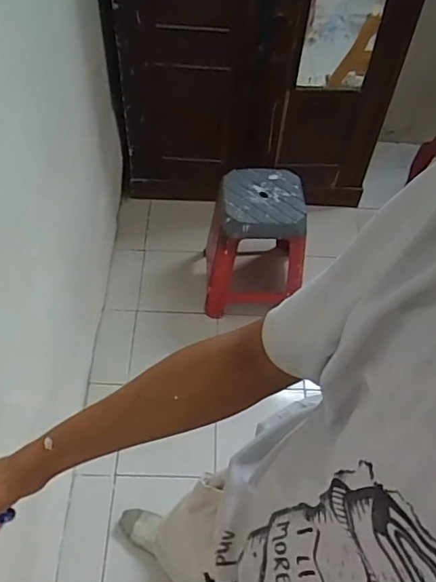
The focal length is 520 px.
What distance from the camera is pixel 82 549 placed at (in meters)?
1.390

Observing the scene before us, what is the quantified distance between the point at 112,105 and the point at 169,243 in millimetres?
576

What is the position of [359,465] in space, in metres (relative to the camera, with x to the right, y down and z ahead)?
(0.088, 0.109, 0.323)

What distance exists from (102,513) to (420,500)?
4.386 feet

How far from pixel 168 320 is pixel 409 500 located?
1.624 metres

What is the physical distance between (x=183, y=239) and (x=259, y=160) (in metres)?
0.556

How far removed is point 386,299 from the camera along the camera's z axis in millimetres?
310

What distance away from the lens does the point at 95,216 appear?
205.4 cm

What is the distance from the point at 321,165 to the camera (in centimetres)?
216.5

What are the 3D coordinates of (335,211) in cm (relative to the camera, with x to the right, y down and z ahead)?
(52.4, -35.6, 231.5)

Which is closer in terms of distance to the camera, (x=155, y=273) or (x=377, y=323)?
(x=377, y=323)

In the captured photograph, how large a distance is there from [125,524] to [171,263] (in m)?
1.061

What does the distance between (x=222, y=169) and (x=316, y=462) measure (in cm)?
195.3

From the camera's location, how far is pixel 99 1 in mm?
1616

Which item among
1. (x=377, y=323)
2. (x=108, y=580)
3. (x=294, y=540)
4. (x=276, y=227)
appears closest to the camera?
(x=377, y=323)

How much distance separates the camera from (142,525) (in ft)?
4.730

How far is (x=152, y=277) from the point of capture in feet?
7.289

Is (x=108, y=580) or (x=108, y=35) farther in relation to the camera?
(x=108, y=35)

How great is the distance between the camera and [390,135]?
107.27 inches

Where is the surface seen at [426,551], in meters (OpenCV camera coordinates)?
(0.111, 0.139, 0.276)

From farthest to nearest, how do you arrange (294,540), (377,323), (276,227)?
(276,227)
(294,540)
(377,323)

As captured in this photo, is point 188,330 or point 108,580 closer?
point 108,580

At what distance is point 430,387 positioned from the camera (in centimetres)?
27.4
